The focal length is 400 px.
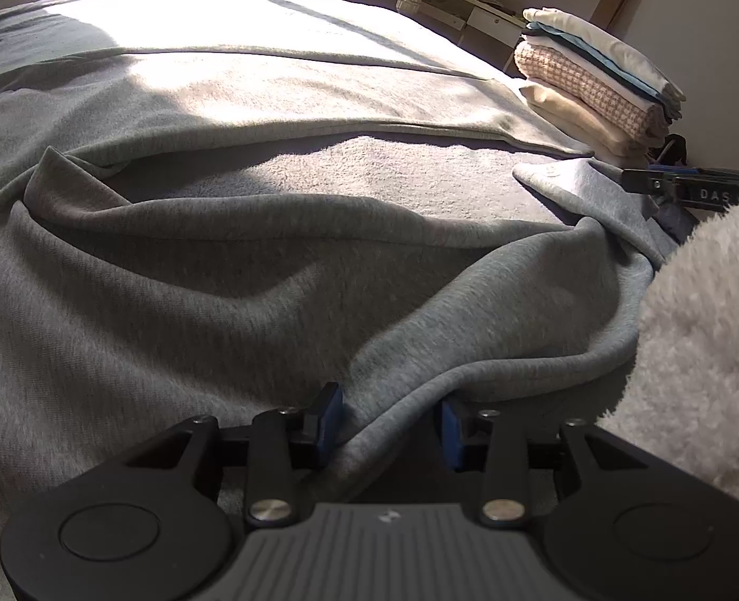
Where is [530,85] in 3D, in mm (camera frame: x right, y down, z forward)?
(301, -412, 626)

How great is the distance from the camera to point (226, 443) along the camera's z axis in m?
0.093

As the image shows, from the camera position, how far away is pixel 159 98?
24.1cm

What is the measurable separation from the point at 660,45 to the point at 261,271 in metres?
2.106

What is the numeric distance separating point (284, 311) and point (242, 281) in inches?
0.98

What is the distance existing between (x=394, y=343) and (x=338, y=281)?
0.042 metres

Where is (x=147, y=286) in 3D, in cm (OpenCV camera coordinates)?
(-8.9, -0.6, 14.0)

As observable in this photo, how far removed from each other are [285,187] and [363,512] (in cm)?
21.0

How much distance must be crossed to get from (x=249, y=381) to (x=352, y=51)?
544 millimetres

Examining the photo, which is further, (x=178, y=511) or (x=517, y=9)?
(x=517, y=9)

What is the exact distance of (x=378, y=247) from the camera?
7.80 inches

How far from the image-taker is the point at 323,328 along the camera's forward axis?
166 millimetres

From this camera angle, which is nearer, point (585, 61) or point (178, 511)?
point (178, 511)

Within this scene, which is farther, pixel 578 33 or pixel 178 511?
pixel 578 33

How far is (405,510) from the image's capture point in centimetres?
6.2

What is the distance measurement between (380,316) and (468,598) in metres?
0.144

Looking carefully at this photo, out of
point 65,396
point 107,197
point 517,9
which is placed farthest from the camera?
point 517,9

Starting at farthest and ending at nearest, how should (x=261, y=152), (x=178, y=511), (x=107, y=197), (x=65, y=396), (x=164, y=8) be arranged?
(x=164, y=8)
(x=261, y=152)
(x=107, y=197)
(x=65, y=396)
(x=178, y=511)

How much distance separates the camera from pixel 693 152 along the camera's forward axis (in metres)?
1.289

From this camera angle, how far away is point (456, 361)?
5.95 inches

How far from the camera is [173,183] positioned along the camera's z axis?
20.6 centimetres

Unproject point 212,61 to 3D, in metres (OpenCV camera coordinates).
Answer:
(-0.162, -0.240, 0.323)

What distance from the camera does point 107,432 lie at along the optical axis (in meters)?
0.106
